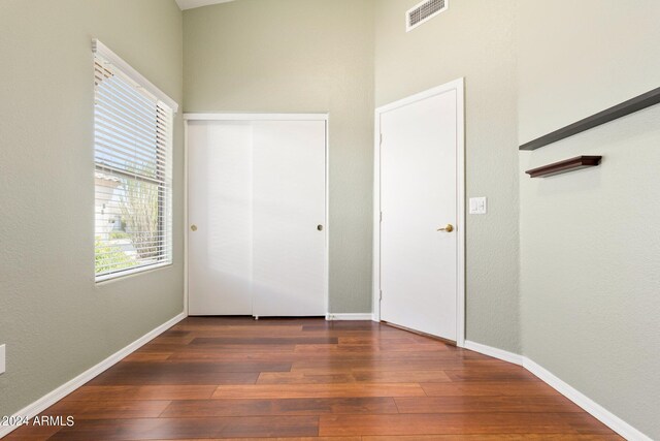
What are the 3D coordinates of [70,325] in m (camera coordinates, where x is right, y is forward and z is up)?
(-1.47, 1.91, -0.60)

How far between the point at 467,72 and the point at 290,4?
2.01 metres

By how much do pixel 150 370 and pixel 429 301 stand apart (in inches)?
84.8

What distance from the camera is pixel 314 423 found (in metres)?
1.60

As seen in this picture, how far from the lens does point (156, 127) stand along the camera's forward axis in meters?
3.01

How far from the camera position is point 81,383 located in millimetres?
1978

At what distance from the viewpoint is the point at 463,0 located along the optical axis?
263 centimetres

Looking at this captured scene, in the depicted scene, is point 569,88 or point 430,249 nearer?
point 569,88

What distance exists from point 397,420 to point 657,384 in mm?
1086

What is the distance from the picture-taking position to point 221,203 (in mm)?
3498

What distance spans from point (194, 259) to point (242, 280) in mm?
546

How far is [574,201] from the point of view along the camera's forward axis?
184cm

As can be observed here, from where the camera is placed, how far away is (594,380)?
169cm

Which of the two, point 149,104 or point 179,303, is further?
point 179,303

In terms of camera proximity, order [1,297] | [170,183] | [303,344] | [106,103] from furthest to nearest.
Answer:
[170,183]
[303,344]
[106,103]
[1,297]

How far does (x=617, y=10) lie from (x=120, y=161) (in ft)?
10.0

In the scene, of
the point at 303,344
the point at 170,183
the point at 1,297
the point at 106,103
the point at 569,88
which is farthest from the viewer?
the point at 170,183

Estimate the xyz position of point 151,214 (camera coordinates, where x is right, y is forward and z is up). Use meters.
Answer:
(-1.55, 2.92, 0.05)

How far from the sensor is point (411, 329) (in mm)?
3012

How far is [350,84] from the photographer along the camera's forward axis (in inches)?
135

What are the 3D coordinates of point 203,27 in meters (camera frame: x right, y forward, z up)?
(-1.29, 3.43, 1.97)

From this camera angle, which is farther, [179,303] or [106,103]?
[179,303]

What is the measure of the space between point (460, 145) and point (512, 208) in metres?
0.63
